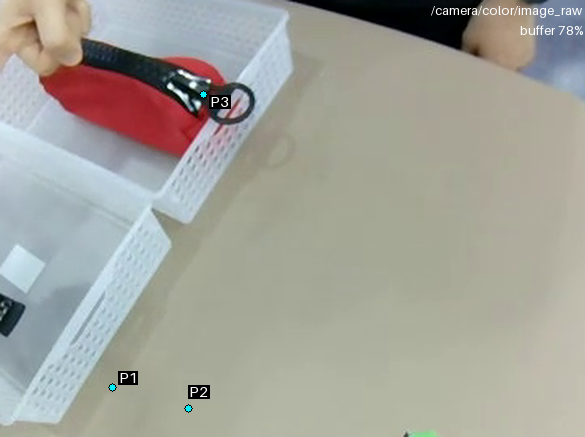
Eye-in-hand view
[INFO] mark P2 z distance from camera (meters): 0.45
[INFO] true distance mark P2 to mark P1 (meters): 0.07
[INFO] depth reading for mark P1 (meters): 0.47
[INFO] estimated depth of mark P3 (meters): 0.48
